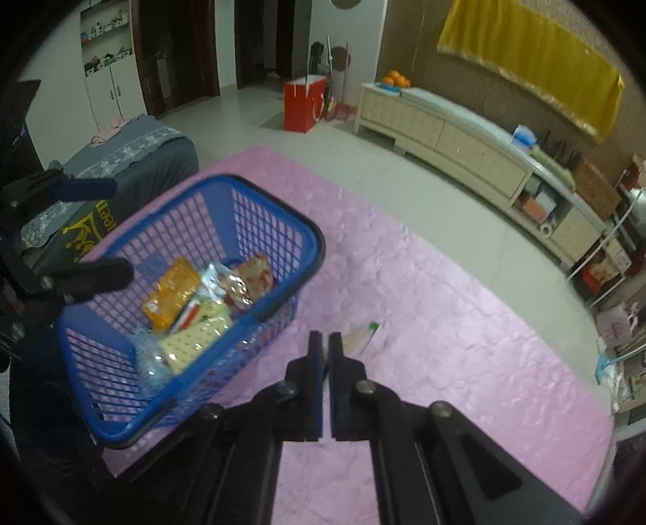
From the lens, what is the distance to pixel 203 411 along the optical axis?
0.063 metres

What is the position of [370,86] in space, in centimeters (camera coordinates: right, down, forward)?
(28.5, -114.4, 117.6)

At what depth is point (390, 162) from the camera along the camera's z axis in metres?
1.285

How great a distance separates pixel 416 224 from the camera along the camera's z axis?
3.353 feet

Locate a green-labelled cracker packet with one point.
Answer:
(361, 337)

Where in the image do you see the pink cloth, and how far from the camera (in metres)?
(444,323), 0.298 metres

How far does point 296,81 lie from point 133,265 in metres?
1.557

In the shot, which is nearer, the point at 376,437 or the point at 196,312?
the point at 376,437

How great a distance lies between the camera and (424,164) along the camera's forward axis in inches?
52.00

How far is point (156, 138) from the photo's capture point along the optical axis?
0.572 meters

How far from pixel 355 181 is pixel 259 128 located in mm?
886

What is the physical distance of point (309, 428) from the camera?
0.064 meters

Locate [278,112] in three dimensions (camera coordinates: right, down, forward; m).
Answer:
(-0.365, -1.296, 1.660)

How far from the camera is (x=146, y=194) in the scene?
21.44 inches

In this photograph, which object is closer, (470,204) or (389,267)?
(389,267)

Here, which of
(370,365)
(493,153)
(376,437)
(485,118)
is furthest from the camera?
(485,118)

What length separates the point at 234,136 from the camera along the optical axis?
139.8 cm

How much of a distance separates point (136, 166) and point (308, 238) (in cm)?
65.4

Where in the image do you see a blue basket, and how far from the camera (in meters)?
(318, 242), 0.197 meters

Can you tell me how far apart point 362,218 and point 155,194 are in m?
0.596
